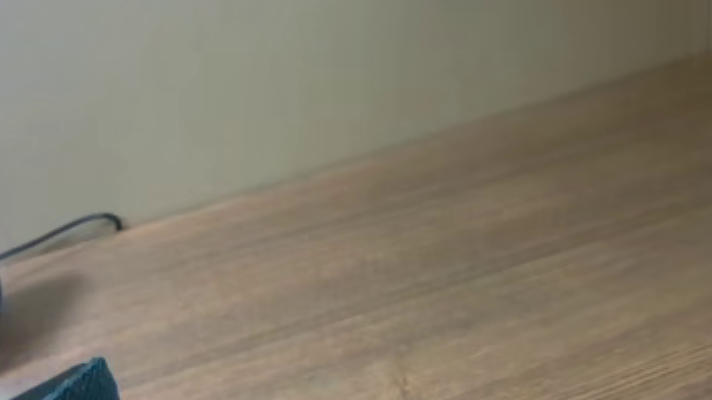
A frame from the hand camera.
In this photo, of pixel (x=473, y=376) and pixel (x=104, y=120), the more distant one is pixel (x=104, y=120).
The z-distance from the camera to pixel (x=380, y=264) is 474 mm.
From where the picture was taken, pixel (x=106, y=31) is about 558 mm away.
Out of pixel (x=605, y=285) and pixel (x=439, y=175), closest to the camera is pixel (x=605, y=285).
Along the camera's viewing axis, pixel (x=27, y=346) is 500 mm out.
